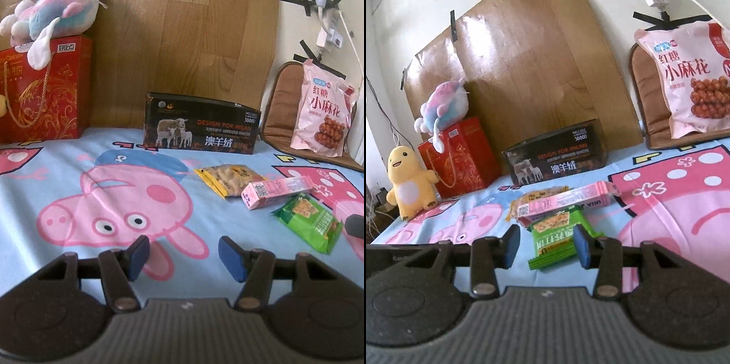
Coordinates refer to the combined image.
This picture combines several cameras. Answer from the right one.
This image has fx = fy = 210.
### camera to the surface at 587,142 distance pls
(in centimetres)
About 34.5 cm

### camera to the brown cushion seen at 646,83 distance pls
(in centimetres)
About 36.1 cm

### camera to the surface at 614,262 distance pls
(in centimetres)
About 7.2 cm

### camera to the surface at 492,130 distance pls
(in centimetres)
About 55.5 cm

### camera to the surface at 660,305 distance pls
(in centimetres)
About 4.6 cm

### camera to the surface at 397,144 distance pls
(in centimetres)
About 69.8 cm

